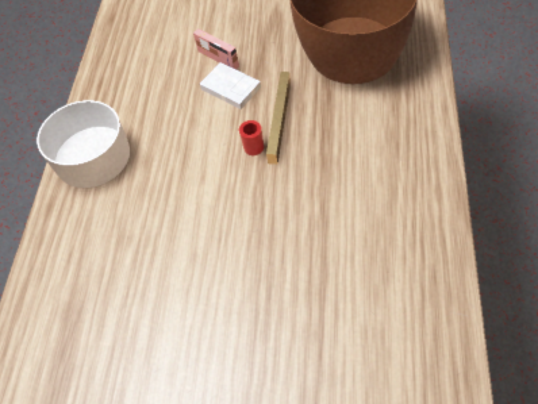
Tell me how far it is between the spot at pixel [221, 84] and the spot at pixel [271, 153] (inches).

6

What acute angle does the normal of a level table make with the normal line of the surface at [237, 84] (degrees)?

0

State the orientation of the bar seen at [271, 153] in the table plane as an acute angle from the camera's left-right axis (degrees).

82

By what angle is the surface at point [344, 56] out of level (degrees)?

84

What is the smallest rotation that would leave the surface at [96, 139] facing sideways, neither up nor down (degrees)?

90

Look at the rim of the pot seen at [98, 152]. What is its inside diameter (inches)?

4

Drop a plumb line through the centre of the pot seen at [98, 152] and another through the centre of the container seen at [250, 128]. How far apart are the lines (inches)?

9

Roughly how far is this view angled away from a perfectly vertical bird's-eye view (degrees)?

32

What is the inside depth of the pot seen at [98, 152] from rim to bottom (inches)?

2

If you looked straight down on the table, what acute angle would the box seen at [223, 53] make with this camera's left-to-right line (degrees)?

38

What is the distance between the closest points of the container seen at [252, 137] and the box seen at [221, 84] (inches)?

2

